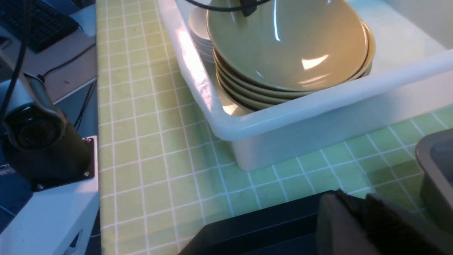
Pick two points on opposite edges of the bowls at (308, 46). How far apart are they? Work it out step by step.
Actual span ≈ 20.2 cm
Opposite edges: (213, 46), (367, 46)
Span in pixels = 367 − 213 = 154 px
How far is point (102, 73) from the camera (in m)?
0.645
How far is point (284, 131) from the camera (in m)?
0.403
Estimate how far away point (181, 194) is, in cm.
46.3
